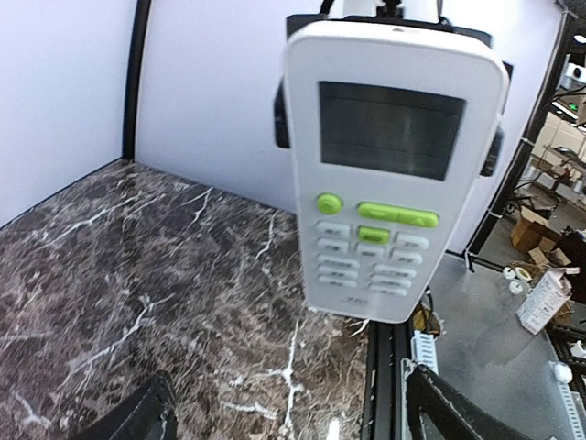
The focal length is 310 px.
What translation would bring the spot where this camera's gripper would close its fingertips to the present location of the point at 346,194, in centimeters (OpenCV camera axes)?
(1.6, -6.2, 0.2)

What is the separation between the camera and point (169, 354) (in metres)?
0.37

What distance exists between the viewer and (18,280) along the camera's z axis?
1.216ft

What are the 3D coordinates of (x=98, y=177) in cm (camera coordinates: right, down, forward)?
(-46.5, -10.9, 68.3)

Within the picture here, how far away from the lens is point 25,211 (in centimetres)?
52.5

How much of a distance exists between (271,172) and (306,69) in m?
0.73

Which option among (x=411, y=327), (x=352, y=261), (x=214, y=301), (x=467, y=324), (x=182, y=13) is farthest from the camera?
(x=182, y=13)

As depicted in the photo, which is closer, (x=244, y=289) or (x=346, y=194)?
(x=346, y=194)

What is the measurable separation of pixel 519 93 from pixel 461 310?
1.684 ft

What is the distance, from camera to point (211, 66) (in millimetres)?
705

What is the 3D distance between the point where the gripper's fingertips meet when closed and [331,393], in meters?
0.34

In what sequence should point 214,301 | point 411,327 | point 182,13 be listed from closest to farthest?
point 214,301, point 411,327, point 182,13

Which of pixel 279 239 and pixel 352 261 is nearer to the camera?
pixel 352 261

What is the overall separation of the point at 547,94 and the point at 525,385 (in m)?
0.63

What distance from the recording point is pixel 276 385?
1.207 ft

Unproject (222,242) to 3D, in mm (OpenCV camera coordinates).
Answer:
(-119, 41, 593)

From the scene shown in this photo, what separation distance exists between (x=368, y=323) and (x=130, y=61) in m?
0.85

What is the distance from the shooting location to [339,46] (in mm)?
63

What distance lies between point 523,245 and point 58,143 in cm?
391.1

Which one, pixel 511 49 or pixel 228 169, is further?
pixel 228 169

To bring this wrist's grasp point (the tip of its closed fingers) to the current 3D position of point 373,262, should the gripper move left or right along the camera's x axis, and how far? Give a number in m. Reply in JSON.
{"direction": "right", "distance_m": 0.031}

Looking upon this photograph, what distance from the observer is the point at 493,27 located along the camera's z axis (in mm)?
500

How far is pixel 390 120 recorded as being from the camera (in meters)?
0.07

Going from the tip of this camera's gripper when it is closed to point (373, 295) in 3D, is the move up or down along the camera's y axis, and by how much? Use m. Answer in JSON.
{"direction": "up", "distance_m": 0.022}

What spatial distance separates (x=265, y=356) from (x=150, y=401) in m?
0.35

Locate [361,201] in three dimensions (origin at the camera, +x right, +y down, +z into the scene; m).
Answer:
(0.023, -0.006, 0.094)

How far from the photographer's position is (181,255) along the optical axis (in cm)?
53.5
